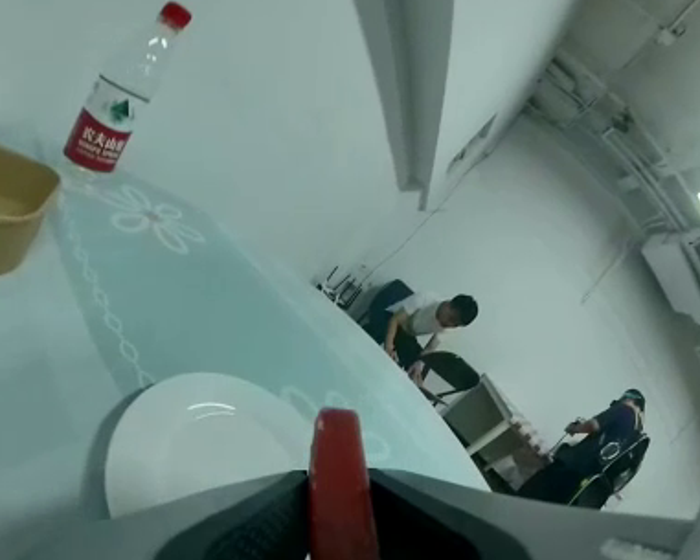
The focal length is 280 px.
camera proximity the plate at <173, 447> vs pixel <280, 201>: The plate at <173, 447>.
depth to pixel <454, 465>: 38 cm.
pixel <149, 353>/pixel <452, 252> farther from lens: Pixel <452, 252>.
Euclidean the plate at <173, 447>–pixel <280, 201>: 99 cm.
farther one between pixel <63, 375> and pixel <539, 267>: Pixel <539, 267>.
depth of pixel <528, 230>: 281 cm.
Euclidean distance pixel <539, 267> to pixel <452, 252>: 98 cm.
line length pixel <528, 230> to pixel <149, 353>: 341 cm.
